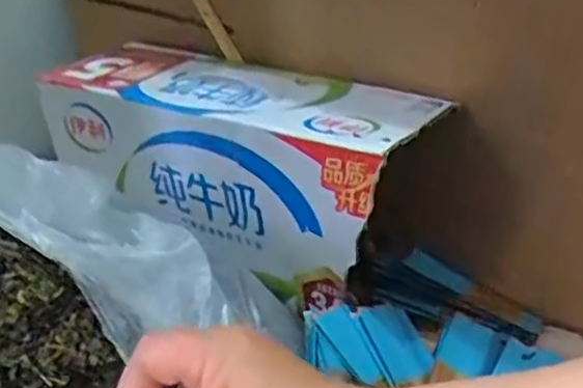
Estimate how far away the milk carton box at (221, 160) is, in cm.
57.7
